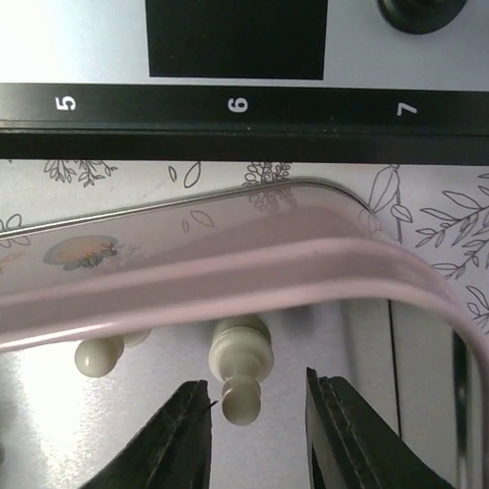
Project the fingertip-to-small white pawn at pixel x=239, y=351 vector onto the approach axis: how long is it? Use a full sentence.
To be level with the small white pawn at pixel x=239, y=351, the gripper must still advance 0.011 meters.
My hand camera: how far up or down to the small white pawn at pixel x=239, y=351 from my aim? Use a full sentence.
From the hand camera's perspective, the small white pawn at pixel x=239, y=351 is offset from the gripper centerline by 0.005 meters up.
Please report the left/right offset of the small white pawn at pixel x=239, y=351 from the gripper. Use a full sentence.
Centering the tool tip on the small white pawn at pixel x=239, y=351 calls for a sideways translation of 0.007 meters left.
